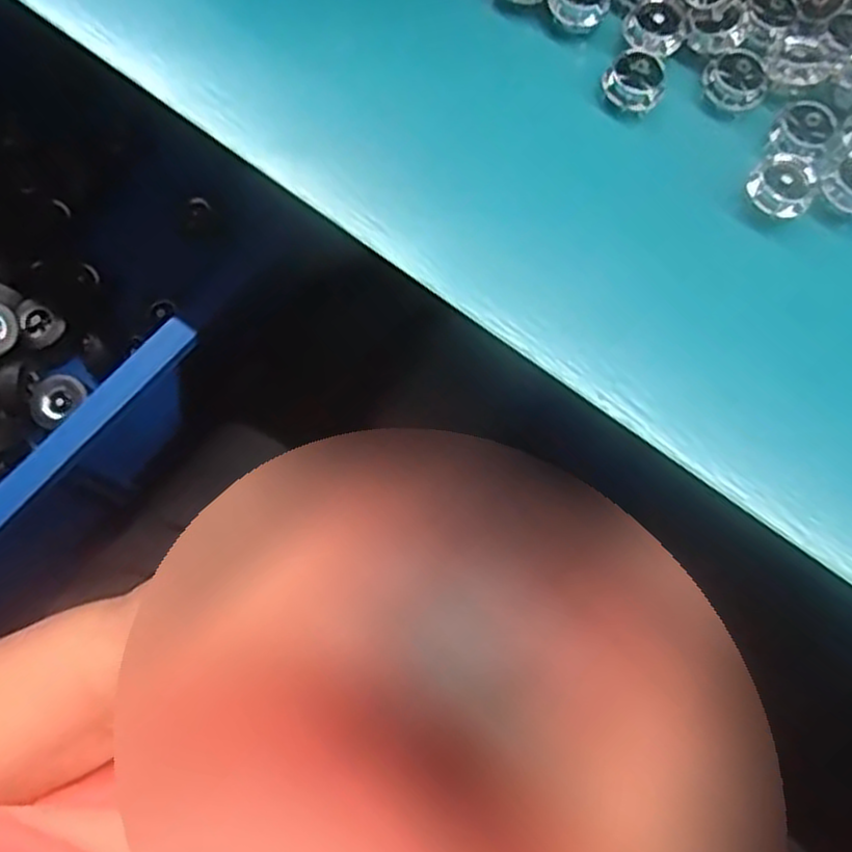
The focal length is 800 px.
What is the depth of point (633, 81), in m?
0.32
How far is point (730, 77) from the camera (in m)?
0.32
